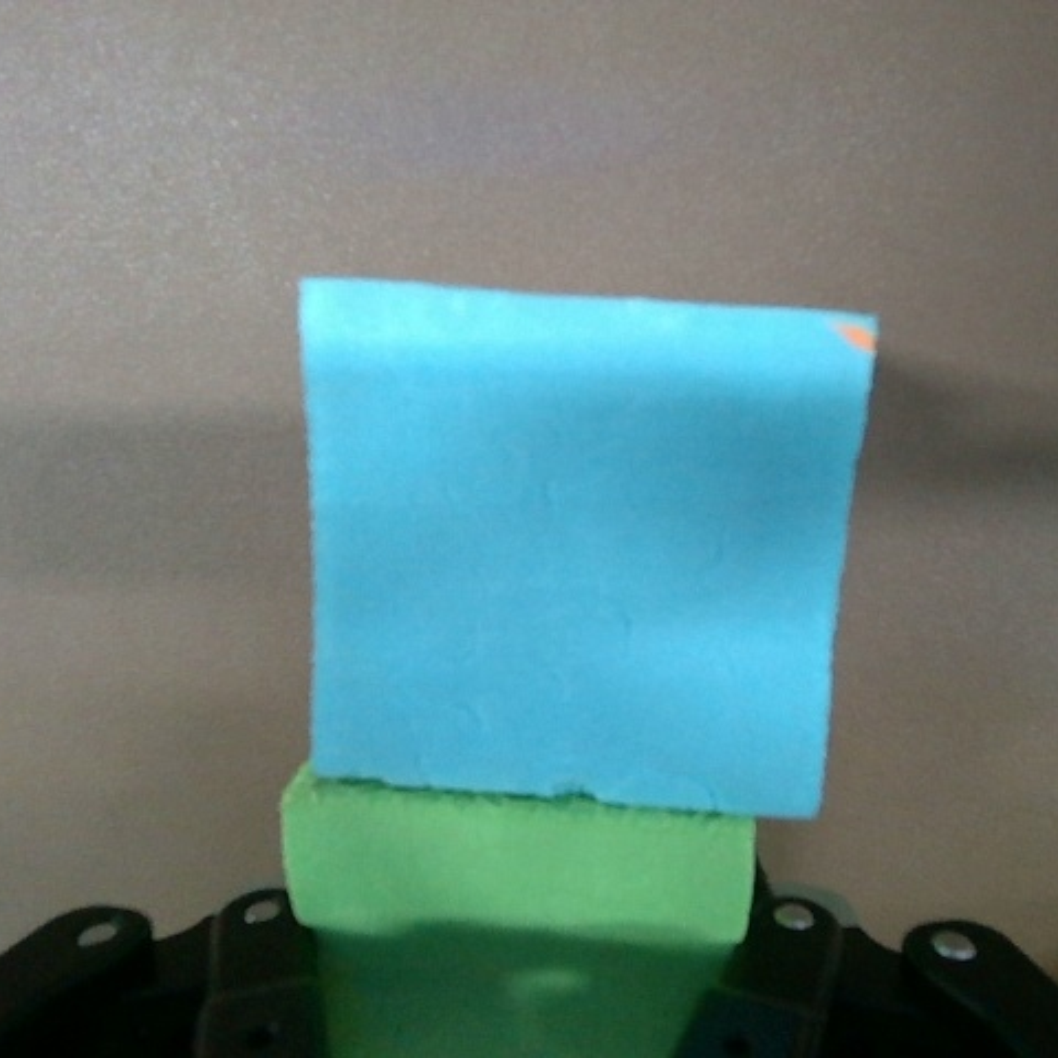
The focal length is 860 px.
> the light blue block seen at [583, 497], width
about 5.4 centimetres
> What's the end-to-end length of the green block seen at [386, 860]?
about 5.5 centimetres
